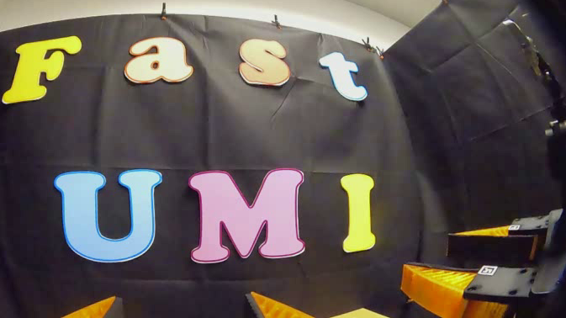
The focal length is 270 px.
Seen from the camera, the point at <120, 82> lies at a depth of 720 millimetres.
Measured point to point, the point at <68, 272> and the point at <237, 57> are 1008 millimetres apart.
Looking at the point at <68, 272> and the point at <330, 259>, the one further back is the point at <330, 259>.
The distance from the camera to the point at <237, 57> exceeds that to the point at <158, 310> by 283 millimetres.
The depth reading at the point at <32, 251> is 496 millimetres.
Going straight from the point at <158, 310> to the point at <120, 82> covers 848 millimetres.
